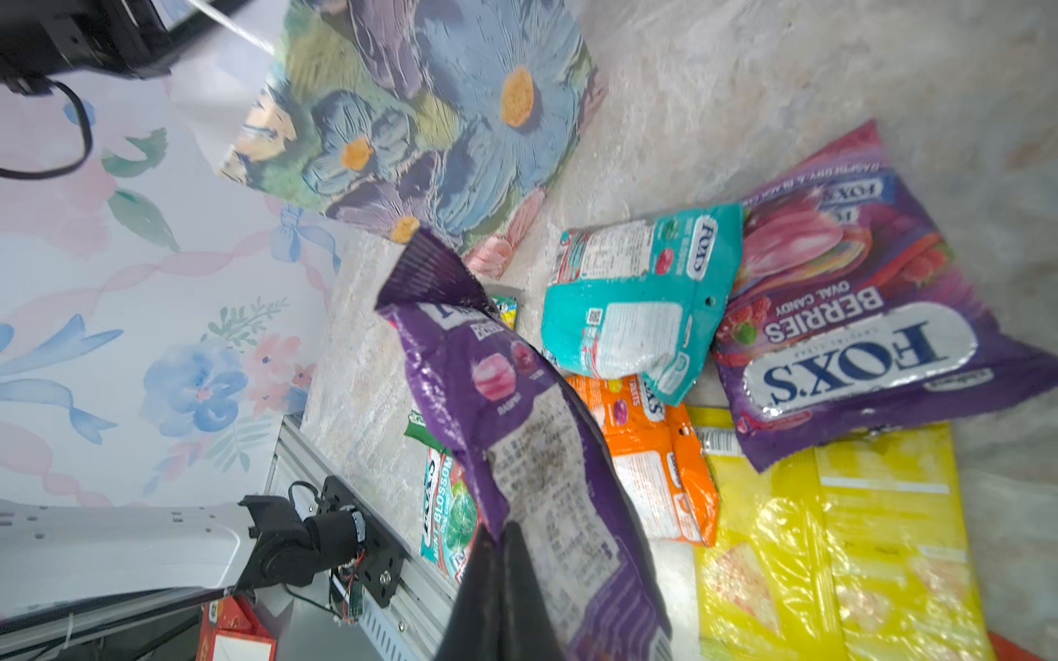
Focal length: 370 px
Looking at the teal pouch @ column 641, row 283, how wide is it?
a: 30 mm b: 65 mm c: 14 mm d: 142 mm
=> d
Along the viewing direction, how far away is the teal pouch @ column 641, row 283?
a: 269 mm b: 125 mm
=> a
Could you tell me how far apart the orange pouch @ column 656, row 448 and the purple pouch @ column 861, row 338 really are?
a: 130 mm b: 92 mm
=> a
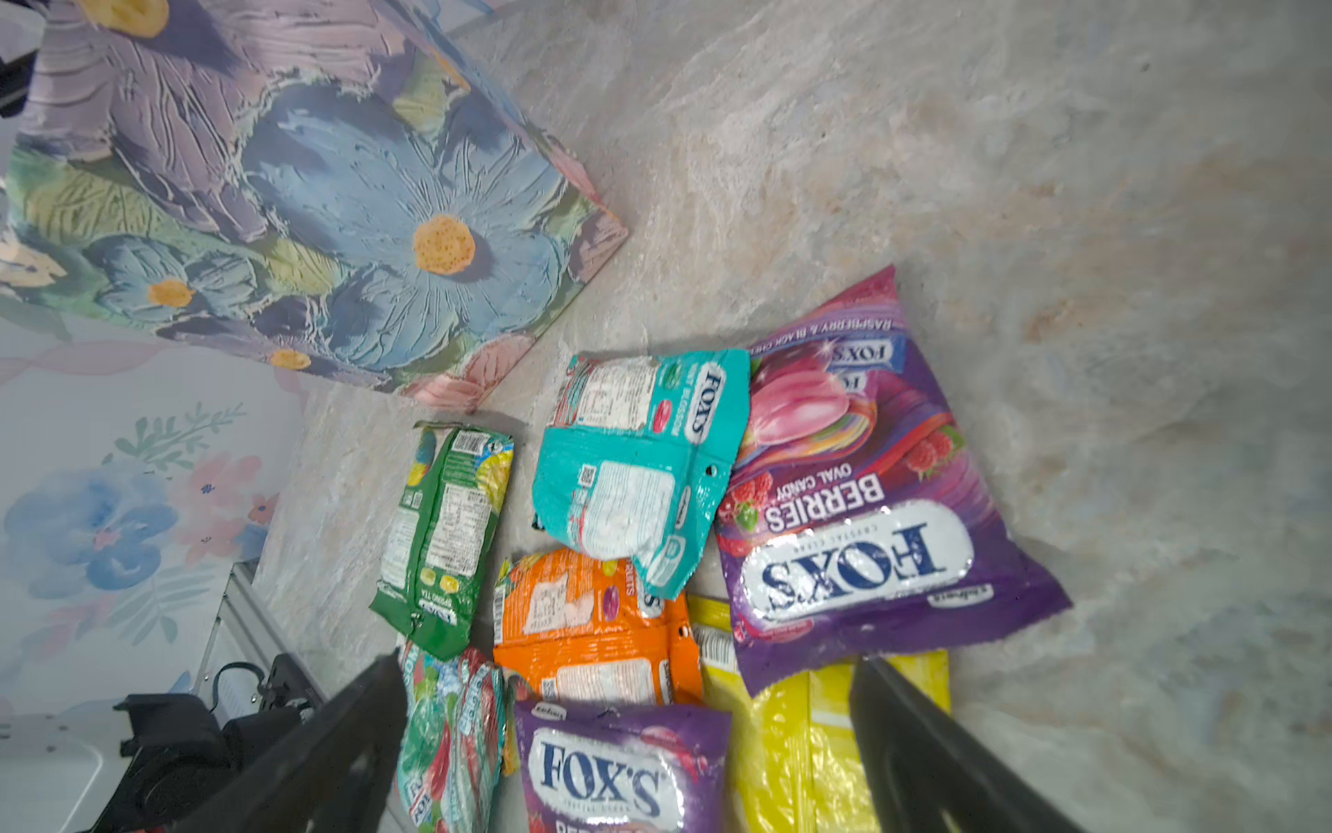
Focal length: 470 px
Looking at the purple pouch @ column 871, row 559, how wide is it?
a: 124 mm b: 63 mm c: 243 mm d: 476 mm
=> a
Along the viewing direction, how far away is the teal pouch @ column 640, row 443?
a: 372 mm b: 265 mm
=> b
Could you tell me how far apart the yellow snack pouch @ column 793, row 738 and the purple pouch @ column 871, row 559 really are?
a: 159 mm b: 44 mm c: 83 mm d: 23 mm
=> c
